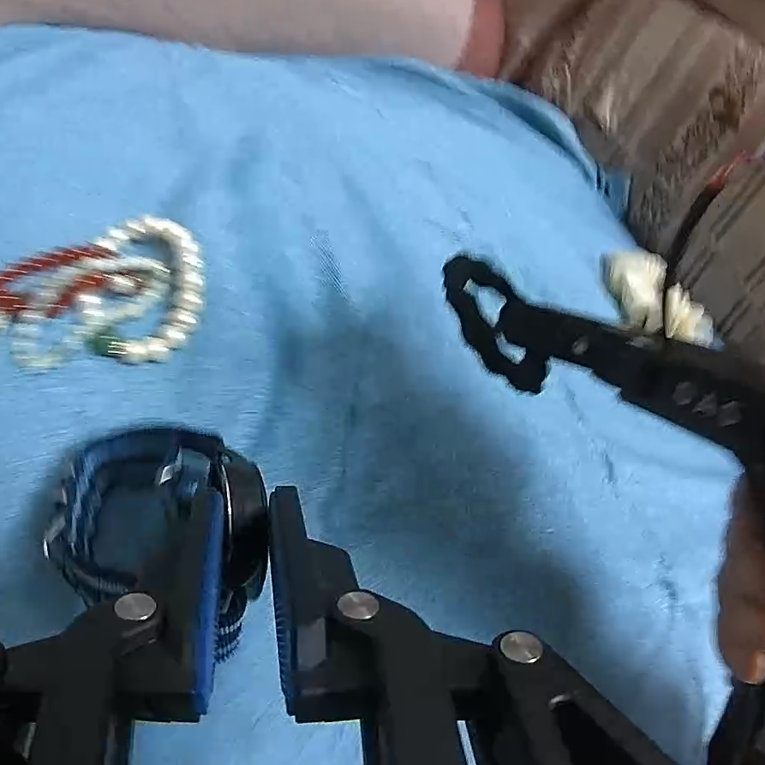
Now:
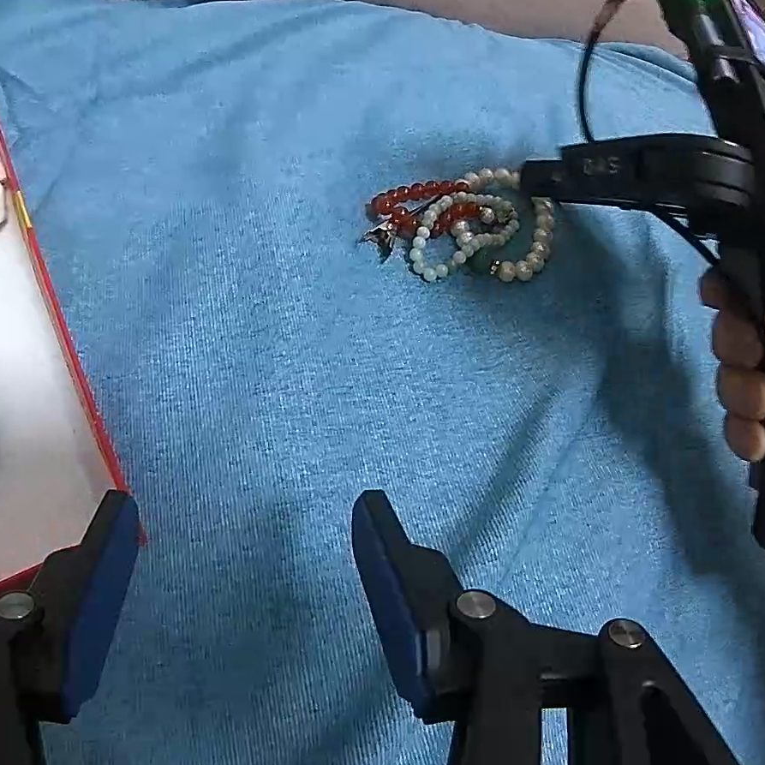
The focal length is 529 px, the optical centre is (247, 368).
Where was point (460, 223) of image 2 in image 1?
[85, 297]
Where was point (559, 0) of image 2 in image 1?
[306, 17]
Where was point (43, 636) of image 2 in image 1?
on the gripper
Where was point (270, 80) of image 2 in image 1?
out of view
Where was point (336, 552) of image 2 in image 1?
out of view
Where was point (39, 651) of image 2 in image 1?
on the gripper
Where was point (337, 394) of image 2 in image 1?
out of view
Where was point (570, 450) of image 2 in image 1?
hidden
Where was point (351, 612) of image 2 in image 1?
out of view
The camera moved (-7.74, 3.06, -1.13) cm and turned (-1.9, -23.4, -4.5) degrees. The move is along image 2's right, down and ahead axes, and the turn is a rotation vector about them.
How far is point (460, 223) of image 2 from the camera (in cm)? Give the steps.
Same point in image 1: (85, 297)
Lens distortion: too large to triangulate
Depth by eye ≈ 22.8 cm
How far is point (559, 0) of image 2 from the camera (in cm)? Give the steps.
Same point in image 1: (306, 17)
Lens distortion: too large to triangulate
Depth by eye ≈ 39.2 cm
